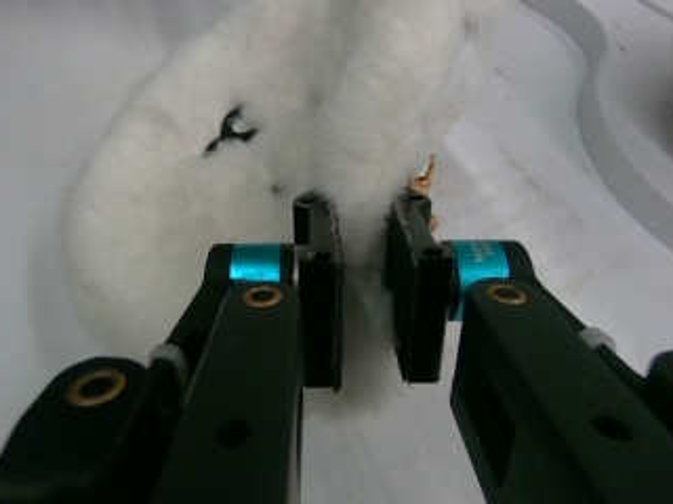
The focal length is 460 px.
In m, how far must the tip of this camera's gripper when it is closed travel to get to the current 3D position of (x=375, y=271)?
0.013

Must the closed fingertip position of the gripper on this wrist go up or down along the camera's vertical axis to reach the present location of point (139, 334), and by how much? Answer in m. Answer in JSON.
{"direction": "down", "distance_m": 0.018}

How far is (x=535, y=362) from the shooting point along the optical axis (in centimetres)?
6.2

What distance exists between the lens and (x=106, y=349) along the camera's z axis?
5.15 inches

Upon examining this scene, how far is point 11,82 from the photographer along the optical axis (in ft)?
0.649

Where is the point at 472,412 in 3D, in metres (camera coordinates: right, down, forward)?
(0.023, 0.028, 0.079)

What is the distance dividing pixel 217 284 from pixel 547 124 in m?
0.187

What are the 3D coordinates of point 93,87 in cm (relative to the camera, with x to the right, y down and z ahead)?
(-10.9, -7.4, 20.1)

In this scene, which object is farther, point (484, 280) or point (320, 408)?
point (320, 408)

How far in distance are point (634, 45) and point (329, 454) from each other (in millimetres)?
247

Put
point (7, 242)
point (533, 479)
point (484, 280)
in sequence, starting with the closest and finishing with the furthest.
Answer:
point (533, 479) → point (484, 280) → point (7, 242)

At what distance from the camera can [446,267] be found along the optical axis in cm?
8.7

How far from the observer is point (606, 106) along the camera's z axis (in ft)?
0.674

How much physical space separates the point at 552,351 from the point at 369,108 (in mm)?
74

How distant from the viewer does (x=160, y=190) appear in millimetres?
161

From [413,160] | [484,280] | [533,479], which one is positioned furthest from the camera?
[413,160]

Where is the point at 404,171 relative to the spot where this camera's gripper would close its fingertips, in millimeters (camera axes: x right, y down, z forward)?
(13, -28, 9)

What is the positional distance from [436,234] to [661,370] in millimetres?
111

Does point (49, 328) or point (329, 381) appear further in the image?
point (49, 328)

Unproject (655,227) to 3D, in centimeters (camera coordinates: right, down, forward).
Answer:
(12.5, -0.9, 18.2)

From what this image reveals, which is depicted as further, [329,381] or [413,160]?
[413,160]

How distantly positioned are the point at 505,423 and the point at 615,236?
14.1 cm

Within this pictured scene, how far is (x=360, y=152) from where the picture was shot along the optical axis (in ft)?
0.373

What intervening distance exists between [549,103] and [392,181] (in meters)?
0.148

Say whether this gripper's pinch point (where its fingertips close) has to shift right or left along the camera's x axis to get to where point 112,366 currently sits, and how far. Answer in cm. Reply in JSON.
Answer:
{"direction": "left", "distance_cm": 3.6}

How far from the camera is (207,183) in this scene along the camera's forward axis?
0.542 feet

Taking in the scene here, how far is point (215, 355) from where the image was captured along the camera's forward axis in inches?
2.44
